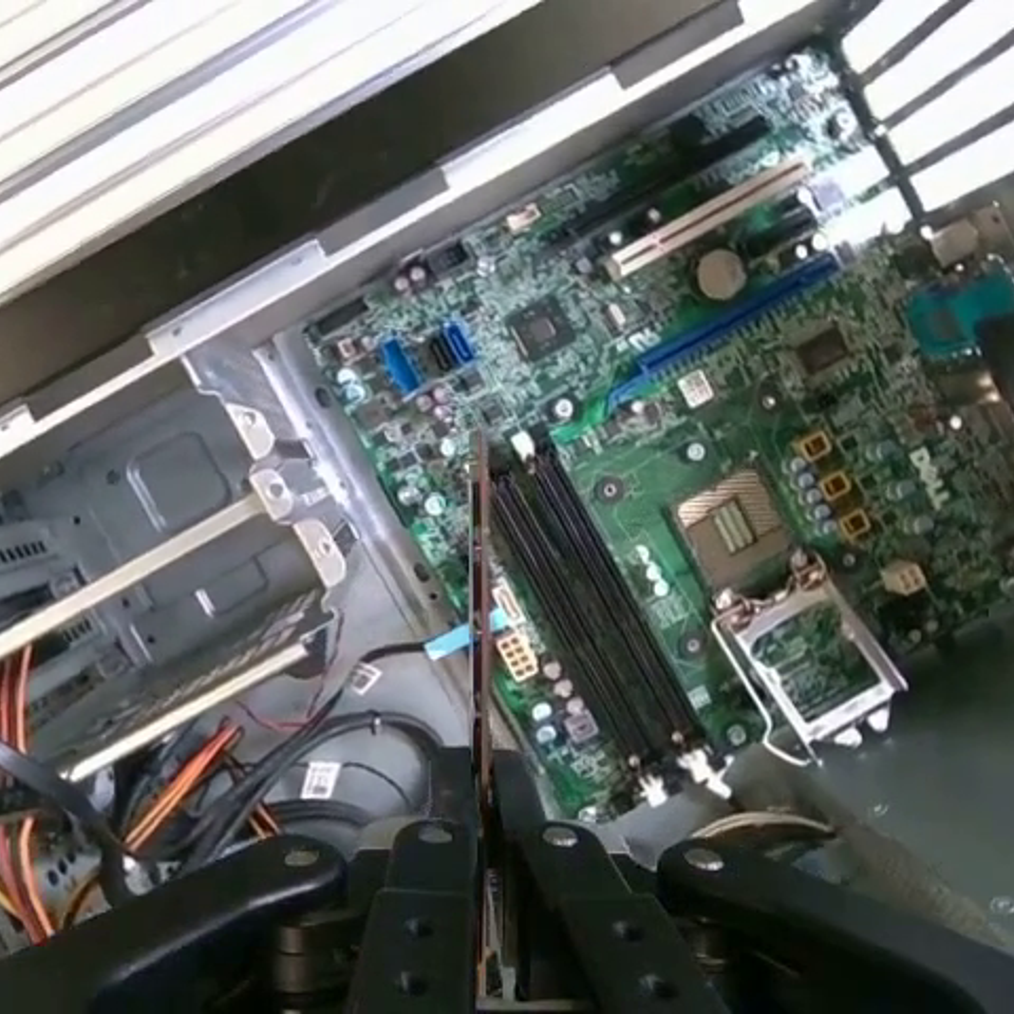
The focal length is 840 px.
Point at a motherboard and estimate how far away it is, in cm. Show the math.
Pixel: (763, 470)
Opposite edges: (585, 166), (886, 721)
Size in pixels = √((886 - 585)² + (721 - 166)²) = 631 px
Actual size ≈ 25.3 cm
Depth = focal length · actual size / size in pixels = 840 · 25.3 / 631 = 33.7 cm
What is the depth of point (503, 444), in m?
0.344
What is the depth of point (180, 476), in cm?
35.7
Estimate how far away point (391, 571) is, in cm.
36.0
